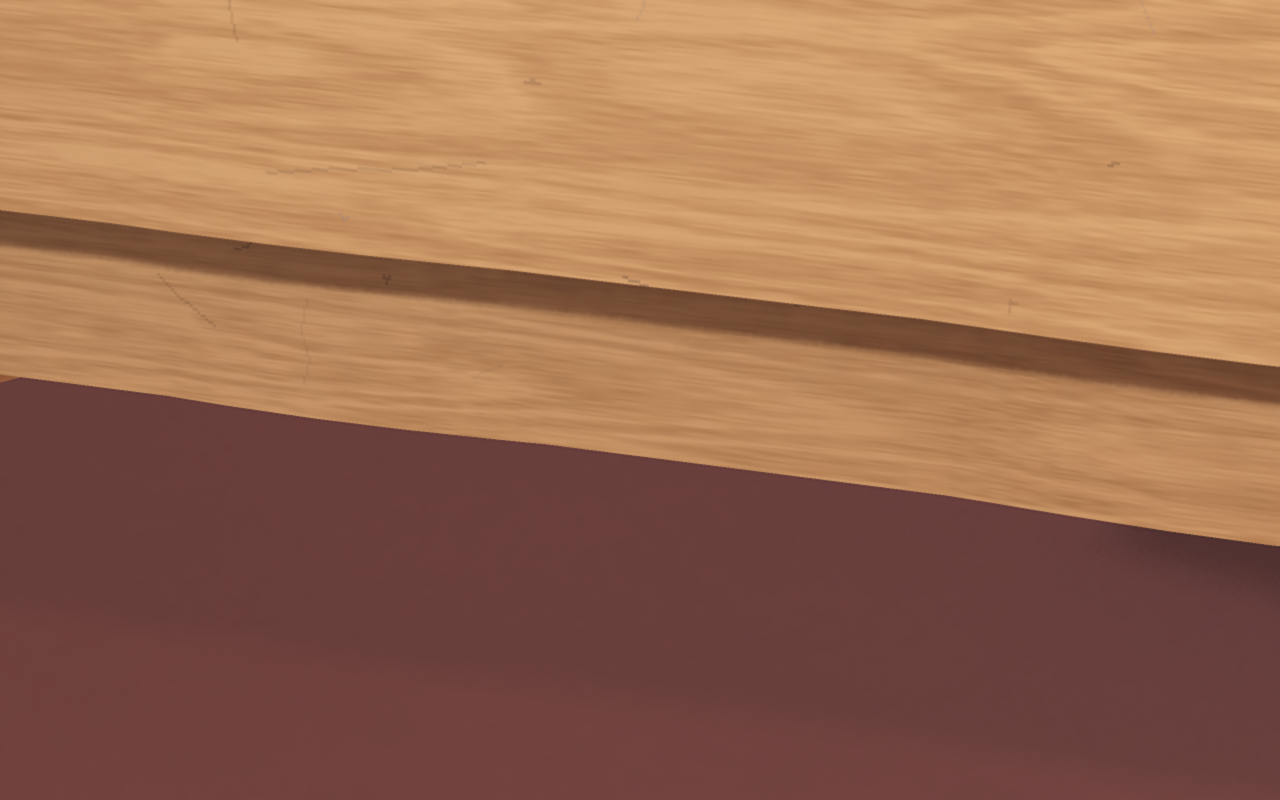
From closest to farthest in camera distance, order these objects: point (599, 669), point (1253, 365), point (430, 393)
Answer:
point (1253, 365) < point (430, 393) < point (599, 669)

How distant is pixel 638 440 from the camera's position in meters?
0.704

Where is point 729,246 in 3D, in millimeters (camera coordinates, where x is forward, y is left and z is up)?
(669, -13, 22)

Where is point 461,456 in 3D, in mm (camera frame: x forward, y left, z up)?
(1046, 40, -13)

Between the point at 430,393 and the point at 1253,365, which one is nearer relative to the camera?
the point at 1253,365

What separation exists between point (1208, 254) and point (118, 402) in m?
0.475

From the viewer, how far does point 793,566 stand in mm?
984

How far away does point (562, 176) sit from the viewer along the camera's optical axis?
674 millimetres

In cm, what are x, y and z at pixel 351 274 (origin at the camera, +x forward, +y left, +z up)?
(70.8, 4.3, 1.9)

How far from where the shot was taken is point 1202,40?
0.638 m

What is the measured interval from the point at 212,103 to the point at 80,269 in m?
0.049

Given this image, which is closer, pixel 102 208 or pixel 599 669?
pixel 102 208

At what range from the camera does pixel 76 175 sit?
2.289ft

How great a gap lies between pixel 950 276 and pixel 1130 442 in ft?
0.131

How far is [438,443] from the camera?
1.054m

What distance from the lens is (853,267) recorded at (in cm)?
66.4

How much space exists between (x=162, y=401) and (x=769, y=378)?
0.405m

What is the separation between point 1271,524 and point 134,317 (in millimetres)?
178

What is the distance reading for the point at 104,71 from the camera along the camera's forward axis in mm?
692

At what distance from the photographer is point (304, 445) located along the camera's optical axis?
1.050 m

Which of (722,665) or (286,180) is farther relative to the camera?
(722,665)

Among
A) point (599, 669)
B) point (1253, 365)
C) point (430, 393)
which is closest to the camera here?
point (1253, 365)

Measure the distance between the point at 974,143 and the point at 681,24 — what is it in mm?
45
